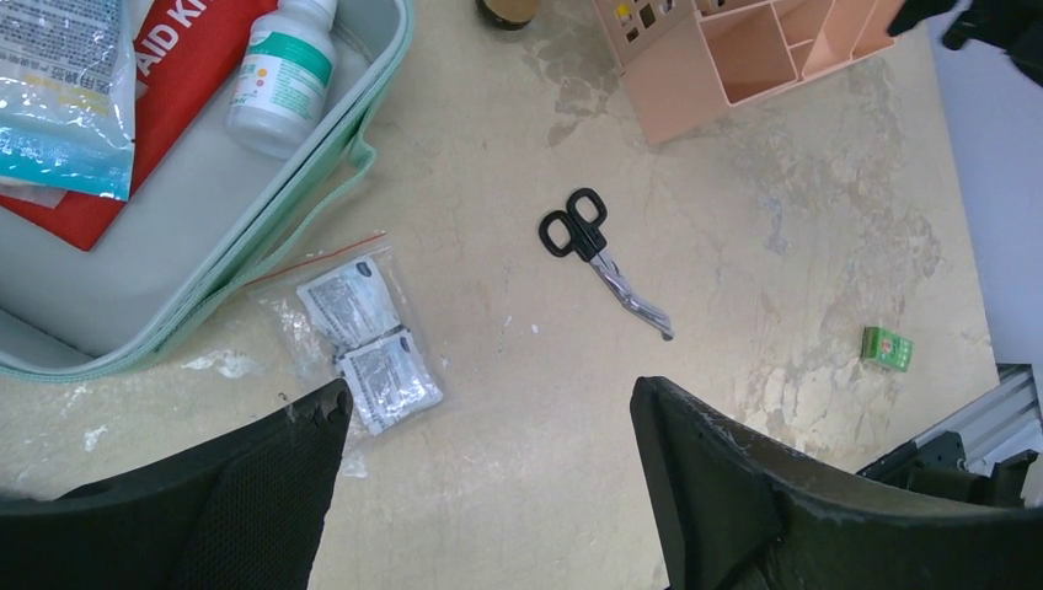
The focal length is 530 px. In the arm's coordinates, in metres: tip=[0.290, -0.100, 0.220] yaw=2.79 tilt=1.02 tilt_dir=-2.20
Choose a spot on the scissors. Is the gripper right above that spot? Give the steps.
Scissors: at (588, 242)
Going straight down, the gripper lands at: (381, 376)
Error right in the picture ≈ 0.153 m
Error up in the picture ≈ 0.101 m
Picture right, in the arm's axes = (cos(yaw), sin(yaw)) = (cos(2.79), sin(2.79)) = (-0.939, 0.344)
Picture up, in the arm's axes = (-sin(yaw), cos(yaw)) = (-0.344, -0.939)
Move = error right × picture right + error up × picture up = 0.153 × (-0.939, 0.344) + 0.101 × (-0.344, -0.939) = (-0.178, -0.042) m
New position = tip + move = (0.290, -0.100) + (-0.178, -0.042) = (0.112, -0.142) m
Distance to move = √((-0.178)² + (-0.042)²) = 0.183 m
Lined up (within 0.02 m)? 0.183 ≥ 0.02, so no
